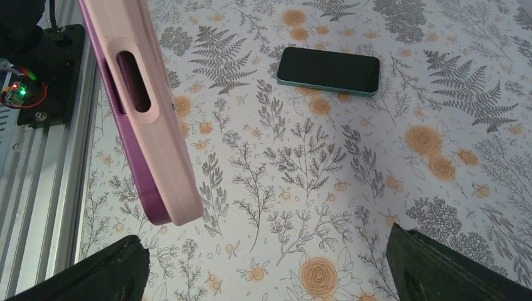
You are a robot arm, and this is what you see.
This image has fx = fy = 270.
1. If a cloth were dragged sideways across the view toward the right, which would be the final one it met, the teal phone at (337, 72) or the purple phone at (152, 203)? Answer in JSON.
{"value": "the teal phone"}
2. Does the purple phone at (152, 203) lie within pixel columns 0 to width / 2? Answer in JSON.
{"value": "yes"}
